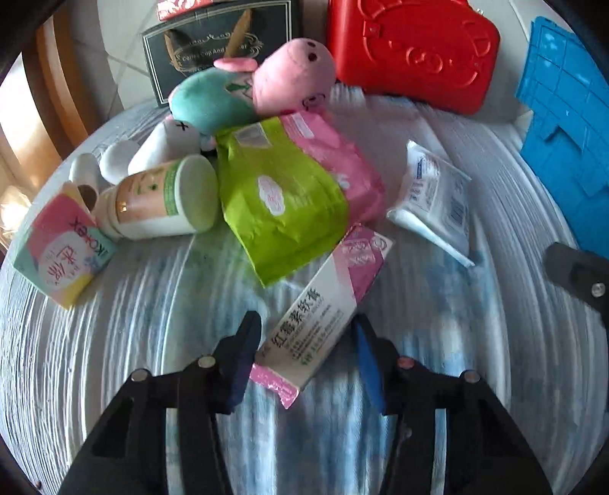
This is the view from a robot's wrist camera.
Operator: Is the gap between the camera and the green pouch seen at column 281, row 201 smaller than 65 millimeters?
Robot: No
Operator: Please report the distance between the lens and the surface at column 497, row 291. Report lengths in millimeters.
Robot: Roughly 130 millimeters
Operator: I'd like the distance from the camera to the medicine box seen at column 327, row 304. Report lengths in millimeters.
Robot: Roughly 113 millimeters
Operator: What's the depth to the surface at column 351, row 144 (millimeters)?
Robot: Roughly 158 millimeters
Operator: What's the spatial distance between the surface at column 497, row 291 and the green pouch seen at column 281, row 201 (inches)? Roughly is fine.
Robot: Roughly 7 inches
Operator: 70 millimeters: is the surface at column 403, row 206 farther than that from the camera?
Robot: Yes
